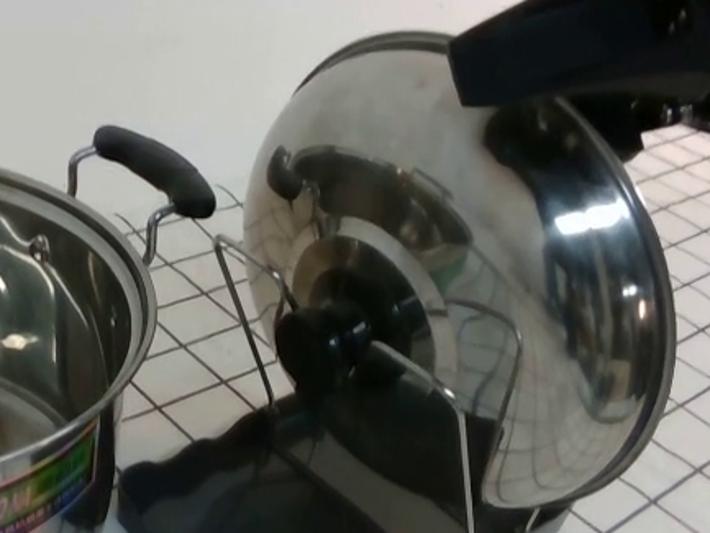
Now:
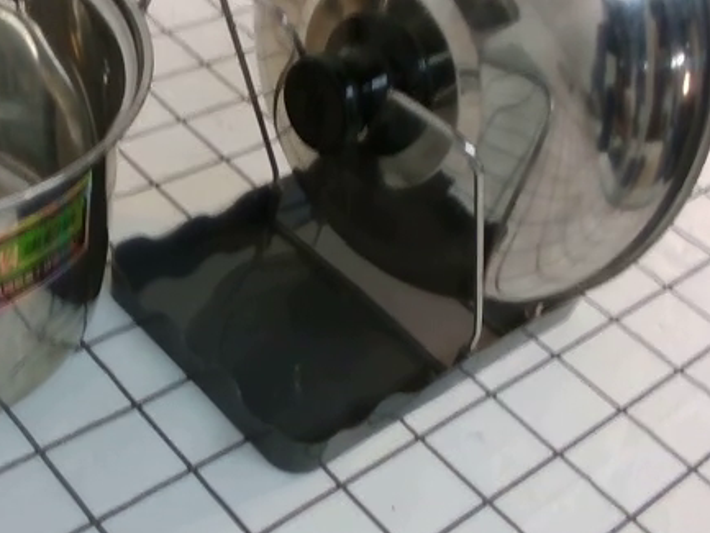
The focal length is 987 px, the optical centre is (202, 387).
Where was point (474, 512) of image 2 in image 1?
out of view
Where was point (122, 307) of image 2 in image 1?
[127, 530]
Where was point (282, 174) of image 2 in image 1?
[277, 396]
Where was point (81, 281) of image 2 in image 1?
[89, 507]
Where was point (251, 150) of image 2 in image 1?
[247, 373]
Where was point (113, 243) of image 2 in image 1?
[120, 468]
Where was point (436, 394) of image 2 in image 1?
out of view
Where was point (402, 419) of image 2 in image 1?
out of view
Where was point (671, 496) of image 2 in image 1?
out of view
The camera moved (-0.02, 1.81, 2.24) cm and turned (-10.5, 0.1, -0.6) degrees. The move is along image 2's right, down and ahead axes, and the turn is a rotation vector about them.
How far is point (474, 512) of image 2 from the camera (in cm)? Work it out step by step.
Match in image 1: out of view, so can't triangulate
Depth by eye ≈ 41.7 cm
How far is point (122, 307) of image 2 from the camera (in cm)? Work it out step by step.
Match in image 1: (127, 530)
Lens distortion: small
Without the rotation = (127, 530) rotated by (10.5, -0.1, 0.6) degrees = (125, 347)
Disparity in y = 347 - 307 = 40 px
Pixels from centre = 347 - 387 = -40 px
Depth = (focal length × move down - pixels from centre × move ahead) / disparity = (987 × 1.81 - (-40) × 2.24) / 40 = (1786.47 - (-89.6)) / 40 = 1876.07 / 40 = 46.9 cm
